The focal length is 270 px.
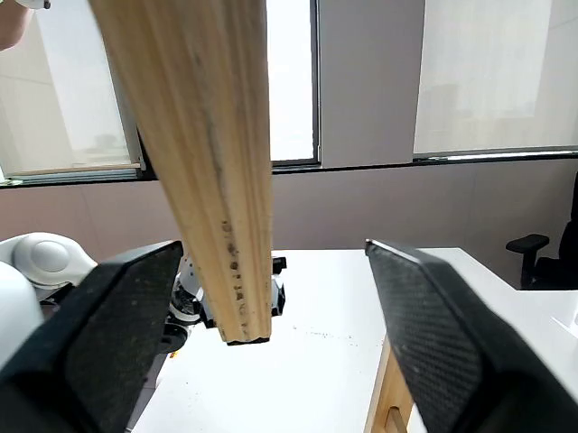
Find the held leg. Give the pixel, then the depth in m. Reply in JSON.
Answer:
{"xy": [194, 162], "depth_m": 0.088}

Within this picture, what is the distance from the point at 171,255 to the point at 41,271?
31.4cm

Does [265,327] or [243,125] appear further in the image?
[265,327]

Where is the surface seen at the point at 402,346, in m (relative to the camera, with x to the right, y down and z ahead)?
(0.036, 0.034, 0.081)

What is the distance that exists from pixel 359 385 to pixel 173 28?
52.8 centimetres

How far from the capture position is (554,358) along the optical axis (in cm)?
48.3

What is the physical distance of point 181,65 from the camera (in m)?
0.068

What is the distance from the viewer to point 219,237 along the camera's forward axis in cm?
10.6

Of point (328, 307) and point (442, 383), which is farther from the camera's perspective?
point (328, 307)

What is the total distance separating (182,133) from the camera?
0.265 feet

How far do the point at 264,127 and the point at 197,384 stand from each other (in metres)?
0.528

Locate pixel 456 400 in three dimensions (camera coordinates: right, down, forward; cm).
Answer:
(3.8, 3.6, 5.9)

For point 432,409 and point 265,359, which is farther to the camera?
point 265,359

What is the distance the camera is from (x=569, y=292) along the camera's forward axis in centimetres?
65.7

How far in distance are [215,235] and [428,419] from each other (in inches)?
3.39

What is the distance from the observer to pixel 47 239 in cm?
31.1

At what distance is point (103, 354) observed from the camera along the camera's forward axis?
5.7cm

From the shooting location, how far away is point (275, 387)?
1.555 ft
